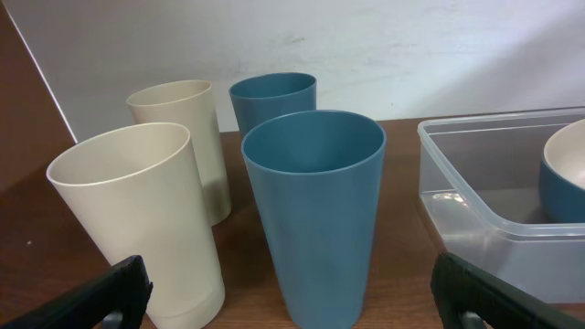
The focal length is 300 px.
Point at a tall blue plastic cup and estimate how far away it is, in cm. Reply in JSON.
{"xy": [313, 150], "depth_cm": 24.1}
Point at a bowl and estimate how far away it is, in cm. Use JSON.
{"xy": [561, 183], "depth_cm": 27.3}
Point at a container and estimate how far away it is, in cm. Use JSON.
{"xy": [480, 150], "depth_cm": 35.4}
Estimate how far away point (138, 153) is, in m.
0.246
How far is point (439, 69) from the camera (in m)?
0.562
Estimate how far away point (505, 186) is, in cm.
37.9
